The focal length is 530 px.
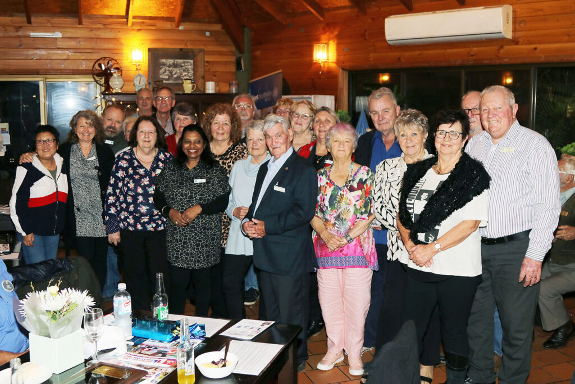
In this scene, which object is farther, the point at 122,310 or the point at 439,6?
the point at 439,6

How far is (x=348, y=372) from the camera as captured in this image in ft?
11.1

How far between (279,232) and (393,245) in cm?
68

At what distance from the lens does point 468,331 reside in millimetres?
3135

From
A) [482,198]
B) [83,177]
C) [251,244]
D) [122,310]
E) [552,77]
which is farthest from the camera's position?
[552,77]

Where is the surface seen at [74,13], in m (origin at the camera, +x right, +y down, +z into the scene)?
(-3.42, -2.86, 8.44)

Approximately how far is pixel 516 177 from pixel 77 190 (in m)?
3.28

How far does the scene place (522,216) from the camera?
9.48ft

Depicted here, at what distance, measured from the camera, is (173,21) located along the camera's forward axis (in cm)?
877

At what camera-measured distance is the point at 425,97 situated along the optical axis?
24.3ft

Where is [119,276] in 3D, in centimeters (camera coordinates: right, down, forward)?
(-162, 82, 508)

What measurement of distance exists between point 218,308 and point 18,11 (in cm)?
690

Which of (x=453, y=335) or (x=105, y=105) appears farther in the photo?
(x=105, y=105)

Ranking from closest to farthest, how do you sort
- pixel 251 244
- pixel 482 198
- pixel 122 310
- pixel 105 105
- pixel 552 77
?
pixel 122 310 → pixel 482 198 → pixel 251 244 → pixel 552 77 → pixel 105 105

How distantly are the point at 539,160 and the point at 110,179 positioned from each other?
285cm

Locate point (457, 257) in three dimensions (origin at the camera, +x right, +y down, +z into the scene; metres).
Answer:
(0.88, 0.34, 2.73)

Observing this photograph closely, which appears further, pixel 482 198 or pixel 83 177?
pixel 83 177

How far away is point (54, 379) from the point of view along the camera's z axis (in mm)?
1789

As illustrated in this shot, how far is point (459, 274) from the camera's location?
2729 millimetres

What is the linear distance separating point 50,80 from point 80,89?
1.54ft

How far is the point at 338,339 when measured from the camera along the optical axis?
3.44 metres

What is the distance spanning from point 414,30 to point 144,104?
142 inches

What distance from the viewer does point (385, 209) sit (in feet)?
10.2
